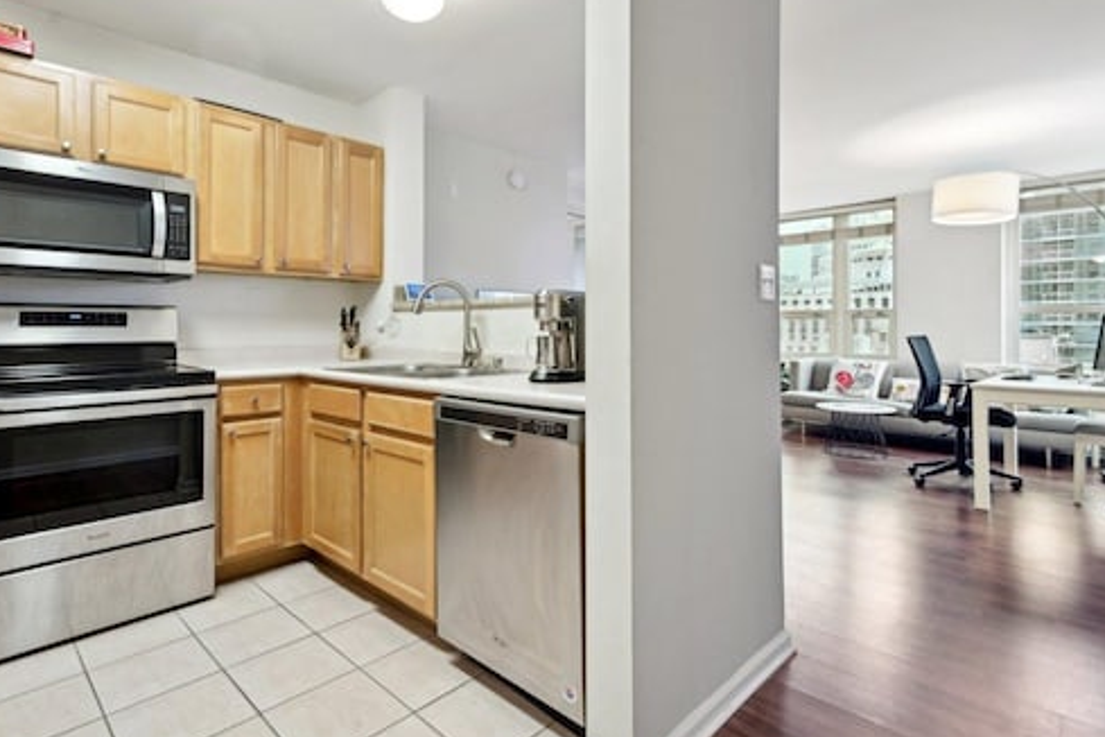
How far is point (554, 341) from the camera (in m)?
2.04
